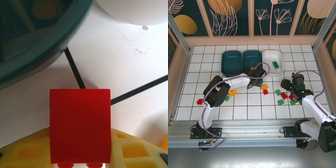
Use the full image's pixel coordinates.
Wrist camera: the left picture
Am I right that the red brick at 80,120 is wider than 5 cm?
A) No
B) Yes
A
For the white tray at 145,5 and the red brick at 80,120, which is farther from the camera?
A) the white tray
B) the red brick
A
